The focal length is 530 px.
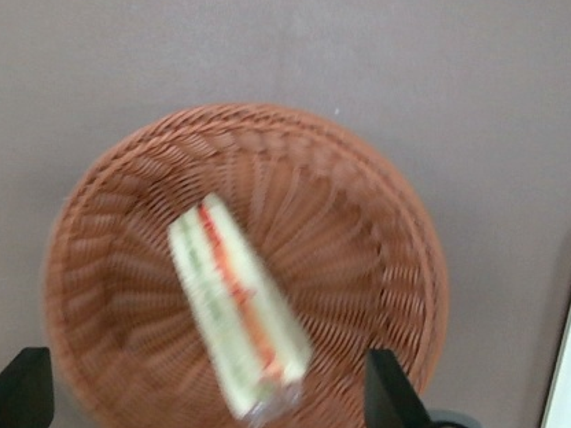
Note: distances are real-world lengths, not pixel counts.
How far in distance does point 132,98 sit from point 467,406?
1.230 ft

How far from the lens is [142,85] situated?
40.6cm

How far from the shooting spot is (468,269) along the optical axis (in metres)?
0.441

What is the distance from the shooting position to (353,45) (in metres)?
0.405

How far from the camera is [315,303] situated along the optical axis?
429 millimetres

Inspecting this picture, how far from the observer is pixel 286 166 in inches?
16.02

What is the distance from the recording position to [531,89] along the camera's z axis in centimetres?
41.5

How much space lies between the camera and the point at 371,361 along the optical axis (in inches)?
5.57

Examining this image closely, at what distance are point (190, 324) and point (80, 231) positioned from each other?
116mm

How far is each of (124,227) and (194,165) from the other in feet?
0.243

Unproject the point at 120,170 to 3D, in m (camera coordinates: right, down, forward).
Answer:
(-0.117, -0.031, 0.369)

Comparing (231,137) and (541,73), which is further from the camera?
(541,73)

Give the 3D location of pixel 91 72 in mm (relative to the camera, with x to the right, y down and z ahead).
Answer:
(-152, -111, 402)

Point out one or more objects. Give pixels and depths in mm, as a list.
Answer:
- basket (358, 276): 425 mm

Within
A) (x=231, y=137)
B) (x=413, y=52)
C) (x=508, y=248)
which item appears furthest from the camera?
(x=508, y=248)

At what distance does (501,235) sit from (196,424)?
0.289 m

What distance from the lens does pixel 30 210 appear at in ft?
1.384

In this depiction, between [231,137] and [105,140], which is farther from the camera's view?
[105,140]
